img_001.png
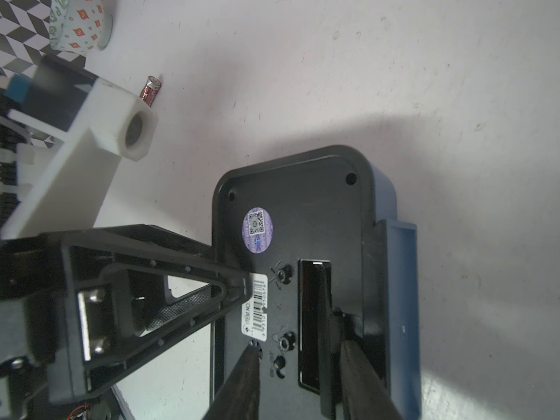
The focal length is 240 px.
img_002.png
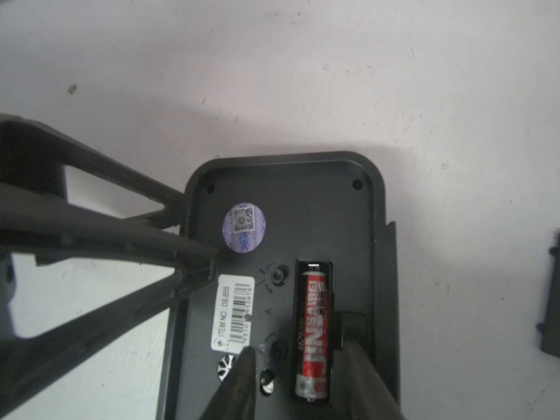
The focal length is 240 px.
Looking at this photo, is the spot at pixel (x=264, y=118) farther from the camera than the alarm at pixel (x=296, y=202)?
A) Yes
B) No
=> A
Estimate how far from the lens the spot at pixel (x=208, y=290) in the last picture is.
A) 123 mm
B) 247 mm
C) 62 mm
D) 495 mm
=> A
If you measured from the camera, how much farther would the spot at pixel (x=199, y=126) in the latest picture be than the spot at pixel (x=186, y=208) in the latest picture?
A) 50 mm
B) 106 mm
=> A
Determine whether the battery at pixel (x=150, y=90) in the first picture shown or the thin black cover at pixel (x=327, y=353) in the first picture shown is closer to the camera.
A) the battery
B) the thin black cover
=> B
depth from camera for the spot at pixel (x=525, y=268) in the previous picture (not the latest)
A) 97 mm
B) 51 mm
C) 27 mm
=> A
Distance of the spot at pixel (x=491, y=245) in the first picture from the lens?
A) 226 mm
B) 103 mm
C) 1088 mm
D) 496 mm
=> B
